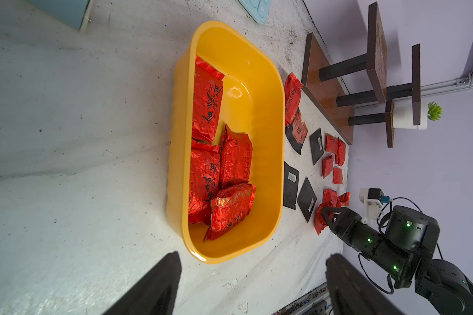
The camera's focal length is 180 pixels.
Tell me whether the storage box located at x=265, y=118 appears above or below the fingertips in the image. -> above
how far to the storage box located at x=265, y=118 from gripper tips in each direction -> right 1.6 centimetres / up 1.0 centimetres / forward 23.8 centimetres
